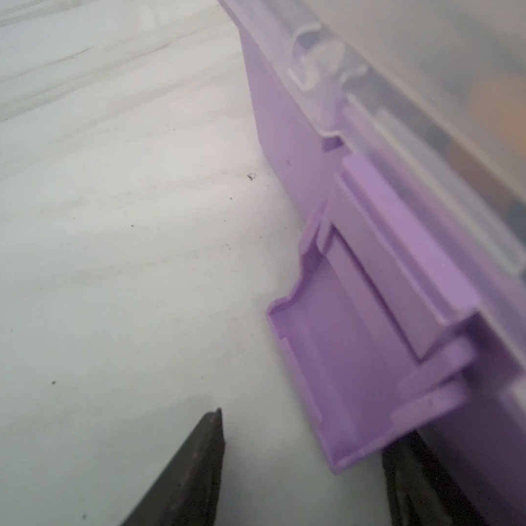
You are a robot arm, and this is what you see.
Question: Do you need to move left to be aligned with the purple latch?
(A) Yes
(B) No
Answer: (B) No

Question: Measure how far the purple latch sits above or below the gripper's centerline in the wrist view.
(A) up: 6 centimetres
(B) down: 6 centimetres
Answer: (A) up: 6 centimetres

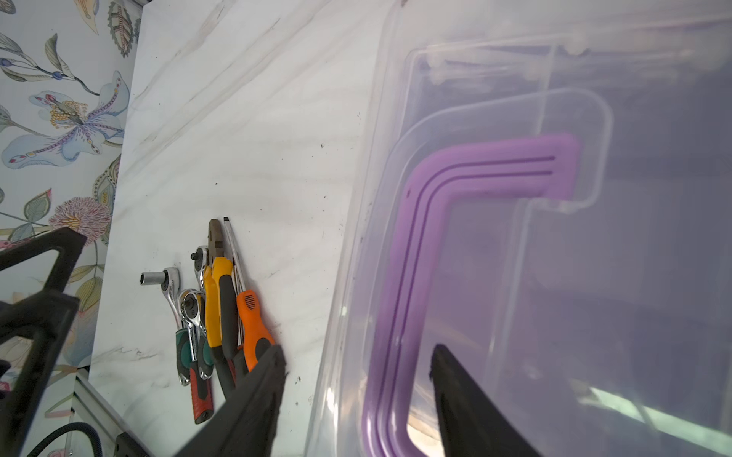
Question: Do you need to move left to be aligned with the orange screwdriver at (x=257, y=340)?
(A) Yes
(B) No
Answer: (A) Yes

